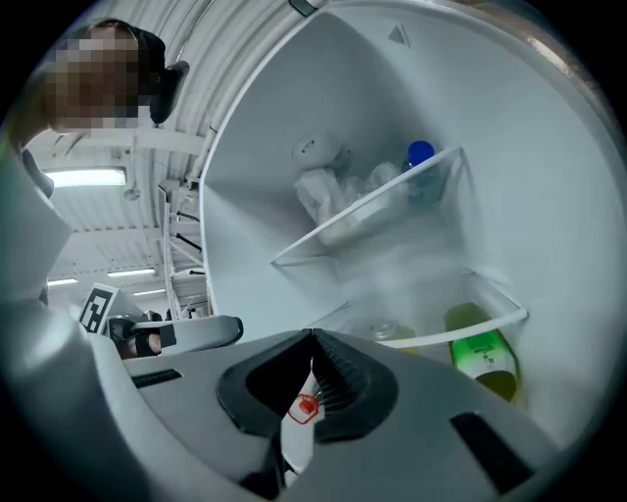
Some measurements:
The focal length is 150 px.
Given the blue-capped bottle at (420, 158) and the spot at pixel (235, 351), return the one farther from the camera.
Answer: blue-capped bottle at (420, 158)
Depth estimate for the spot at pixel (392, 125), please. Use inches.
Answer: 10.6
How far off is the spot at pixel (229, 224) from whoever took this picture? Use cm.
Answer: 31.7
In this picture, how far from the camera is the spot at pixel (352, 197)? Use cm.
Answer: 28.7
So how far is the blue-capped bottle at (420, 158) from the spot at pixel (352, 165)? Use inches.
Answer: 9.9
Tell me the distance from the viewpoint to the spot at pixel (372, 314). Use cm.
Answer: 46.6
